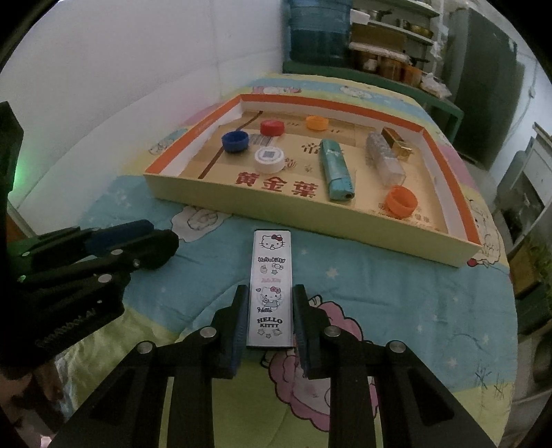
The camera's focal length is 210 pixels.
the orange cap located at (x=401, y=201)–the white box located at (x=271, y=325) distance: 15.7 centimeters
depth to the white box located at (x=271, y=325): 10.7 centimeters
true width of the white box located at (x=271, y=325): 2.4 centimeters
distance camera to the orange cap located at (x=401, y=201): 16.9 centimeters
